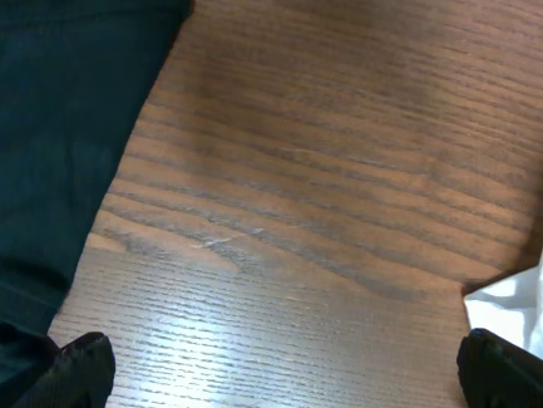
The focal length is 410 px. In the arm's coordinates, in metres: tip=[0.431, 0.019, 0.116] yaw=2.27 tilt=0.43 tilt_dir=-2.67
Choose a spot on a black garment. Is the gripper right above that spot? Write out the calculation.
Black garment: at (24, 60)
Spot straight below the gripper: (261, 262)
Offset right in the picture ≈ -0.118 m
Offset up in the picture ≈ 0.101 m
Picture right, in the arm's axes = (cos(yaw), sin(yaw)) = (cos(2.27), sin(2.27)) = (-0.644, 0.765)
Picture up, in the arm's axes = (-sin(yaw), cos(yaw)) = (-0.765, -0.644)
Move = offset right * picture right + offset up * picture up = -0.118 * (-0.644, 0.765) + 0.101 * (-0.765, -0.644) = (-0.001, -0.155) m
Goal = tip + move = (0.431, 0.019) + (-0.001, -0.155) = (0.430, -0.136) m
Distance to move = sqrt((-0.001)^2 + (-0.155)^2) = 0.155 m
Lined up (within 0.02 m)? 0.155 >= 0.02, so no
